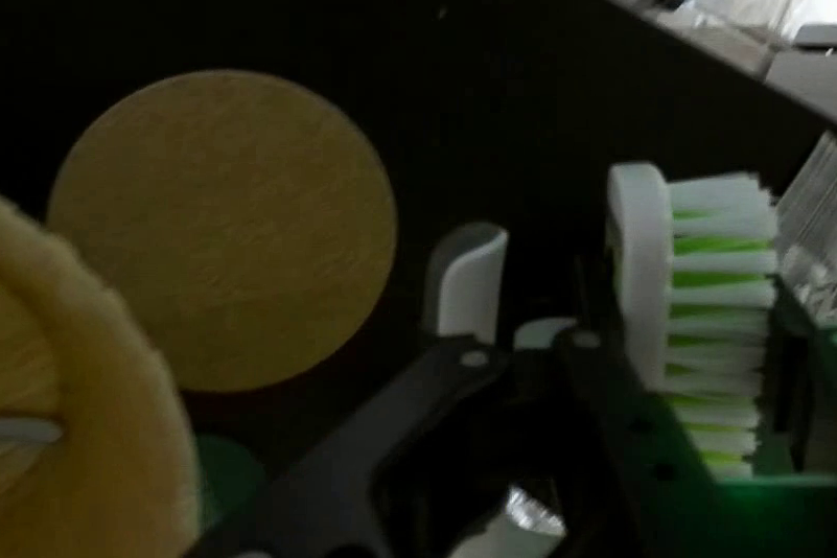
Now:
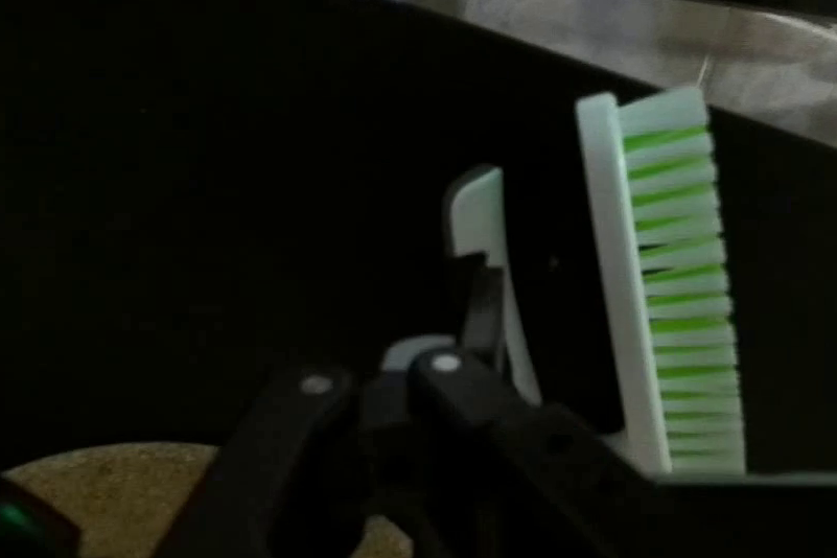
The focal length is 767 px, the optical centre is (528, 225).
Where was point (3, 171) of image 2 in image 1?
out of view
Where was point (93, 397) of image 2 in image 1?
[223, 54]
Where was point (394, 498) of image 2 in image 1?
on the gripper
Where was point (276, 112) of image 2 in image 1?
out of view
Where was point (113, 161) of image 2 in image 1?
out of view
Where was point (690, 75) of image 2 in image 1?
out of view
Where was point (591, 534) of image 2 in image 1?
on the gripper
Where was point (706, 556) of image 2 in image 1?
on the gripper
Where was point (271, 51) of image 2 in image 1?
out of view
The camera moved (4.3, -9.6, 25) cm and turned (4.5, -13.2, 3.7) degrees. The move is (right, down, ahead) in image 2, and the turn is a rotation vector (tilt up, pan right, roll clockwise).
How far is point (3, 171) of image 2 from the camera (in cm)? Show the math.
In image 1: out of view, so can't triangulate
Depth ≈ 18.9 cm
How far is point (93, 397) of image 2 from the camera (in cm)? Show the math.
In image 1: (223, 54)
Lens distortion: small
With the camera's turn undone = (223, 54) rotated by (-4.5, 13.2, -3.7) degrees = (409, 138)
Shift in x = 409 − 93 = 316 px
Pixels from centre = 409 − 528 = -119 px
Depth = (focal length × move right − pixels from centre × move ahead) / shift = (767 × 4.3 − (-119) × 25) / 316 = (3298.1 − (-2975)) / 316 = 6273.1 / 316 = 19.9 cm
